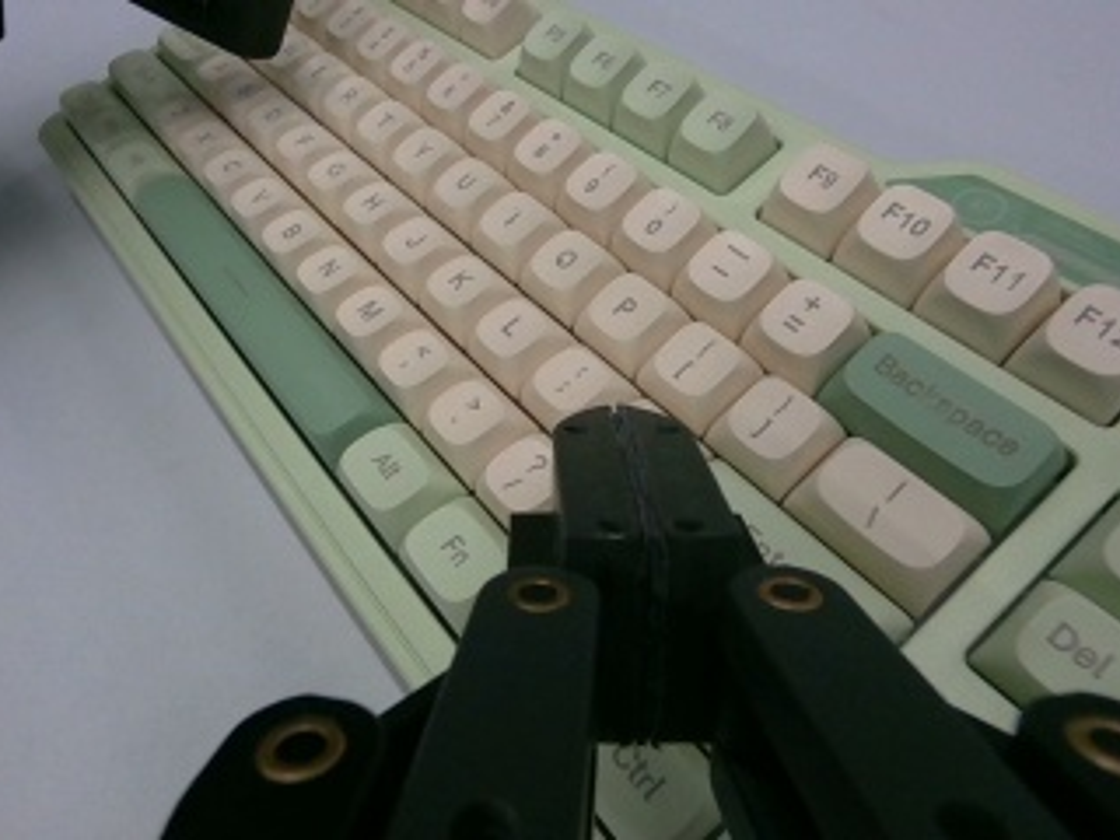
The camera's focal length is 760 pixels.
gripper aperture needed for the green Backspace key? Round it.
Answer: 2 centimeters
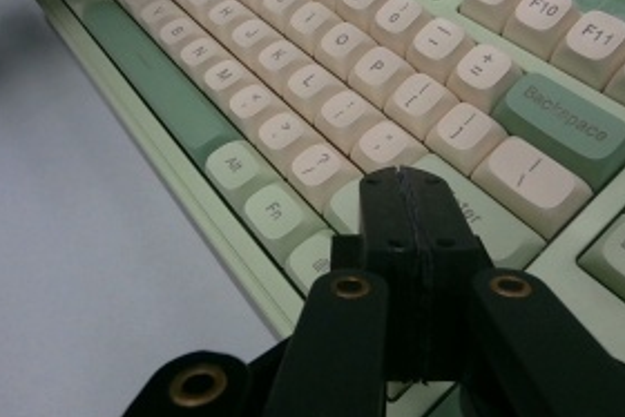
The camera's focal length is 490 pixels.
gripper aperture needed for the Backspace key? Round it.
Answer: 2 centimeters
